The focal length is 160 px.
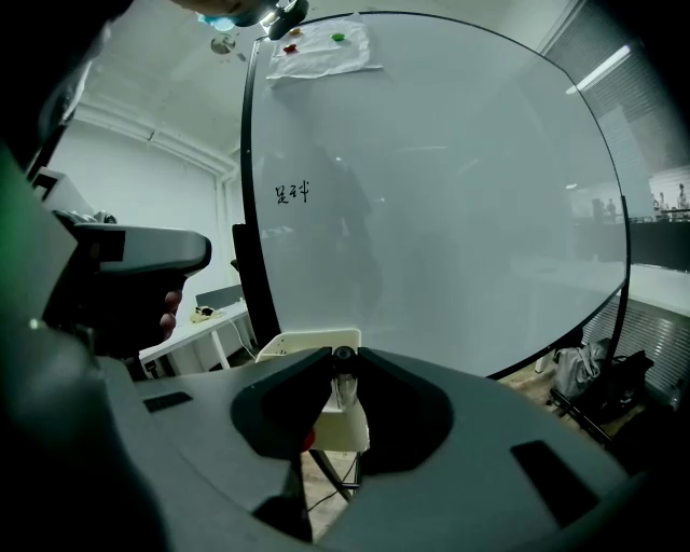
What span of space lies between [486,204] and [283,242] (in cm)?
28.3

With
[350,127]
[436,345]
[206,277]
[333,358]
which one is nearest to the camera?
[333,358]

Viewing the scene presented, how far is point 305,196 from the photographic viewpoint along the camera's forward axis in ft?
0.638

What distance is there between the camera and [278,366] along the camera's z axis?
7.0cm

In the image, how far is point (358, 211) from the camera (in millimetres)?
191

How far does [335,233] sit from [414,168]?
0.131 metres

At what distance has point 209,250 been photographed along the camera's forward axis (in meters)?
0.102

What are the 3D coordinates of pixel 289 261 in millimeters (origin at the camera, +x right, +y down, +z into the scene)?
(-73, -14, 206)

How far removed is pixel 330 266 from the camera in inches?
7.98

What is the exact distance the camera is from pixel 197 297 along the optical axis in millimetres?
1499

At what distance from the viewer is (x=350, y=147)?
18.1cm

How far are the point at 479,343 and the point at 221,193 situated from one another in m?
3.135

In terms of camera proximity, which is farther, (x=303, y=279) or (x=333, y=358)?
(x=303, y=279)

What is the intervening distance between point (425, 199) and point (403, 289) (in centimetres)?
11.6

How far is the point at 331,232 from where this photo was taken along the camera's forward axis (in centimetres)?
19.7

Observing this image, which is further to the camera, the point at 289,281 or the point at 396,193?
the point at 289,281

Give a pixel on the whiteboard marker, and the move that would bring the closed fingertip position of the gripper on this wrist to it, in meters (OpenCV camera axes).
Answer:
(344,380), offset (0.006, 0.018, -0.010)

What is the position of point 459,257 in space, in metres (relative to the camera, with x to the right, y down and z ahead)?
(0.148, -0.020, 0.186)
